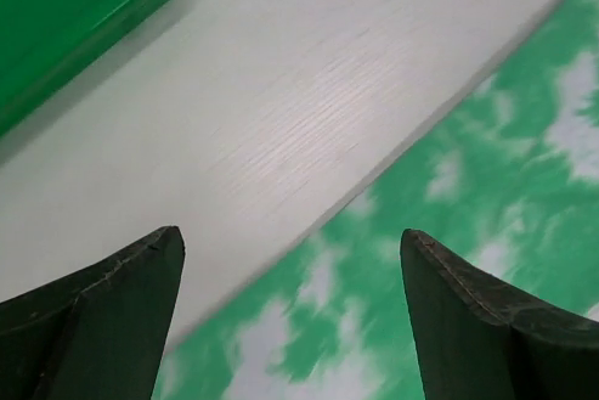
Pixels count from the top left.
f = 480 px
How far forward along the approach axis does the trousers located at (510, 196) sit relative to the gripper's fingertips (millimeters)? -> 121
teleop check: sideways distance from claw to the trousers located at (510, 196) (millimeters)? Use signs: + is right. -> +145
